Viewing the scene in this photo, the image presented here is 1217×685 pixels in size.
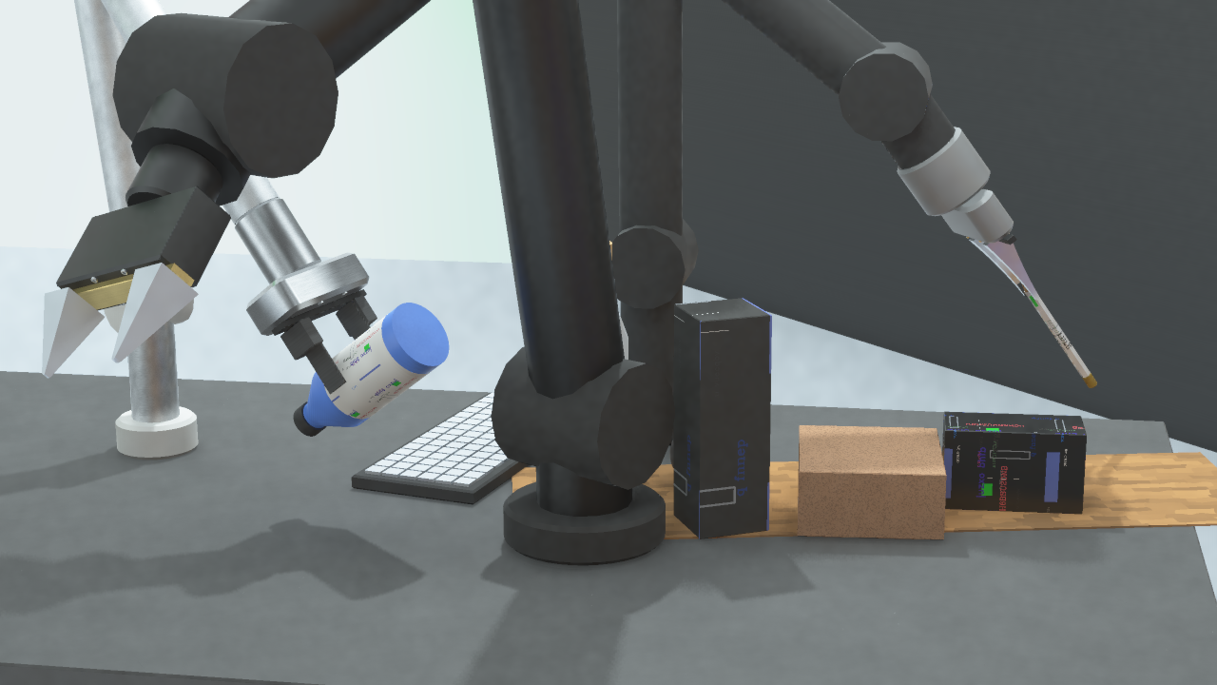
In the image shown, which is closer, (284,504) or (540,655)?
(540,655)

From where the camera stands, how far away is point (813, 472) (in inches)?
71.47

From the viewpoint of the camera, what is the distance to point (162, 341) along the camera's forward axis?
2.05 m

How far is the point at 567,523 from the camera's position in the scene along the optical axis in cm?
176.6

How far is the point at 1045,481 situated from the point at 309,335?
67.9cm

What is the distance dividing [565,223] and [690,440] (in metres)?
0.25

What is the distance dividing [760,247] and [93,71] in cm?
419.5

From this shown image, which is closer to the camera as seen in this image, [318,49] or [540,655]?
[318,49]

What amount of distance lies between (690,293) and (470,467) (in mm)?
4381

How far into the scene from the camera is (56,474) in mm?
2018

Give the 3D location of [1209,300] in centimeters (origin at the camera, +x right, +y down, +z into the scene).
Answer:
(138.5, -9.7, 473.8)

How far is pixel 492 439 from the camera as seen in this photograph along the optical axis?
206.3 cm

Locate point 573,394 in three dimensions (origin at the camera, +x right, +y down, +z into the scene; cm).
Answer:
(-2.9, 4.4, 174.7)

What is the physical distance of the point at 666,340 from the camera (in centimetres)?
208.4

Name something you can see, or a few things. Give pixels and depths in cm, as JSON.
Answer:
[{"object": "box", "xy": [871, 482], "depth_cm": 181.3}]

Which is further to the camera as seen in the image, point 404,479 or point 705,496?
point 404,479

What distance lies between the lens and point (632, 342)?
2089 mm

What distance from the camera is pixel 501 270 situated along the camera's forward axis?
6.65 meters
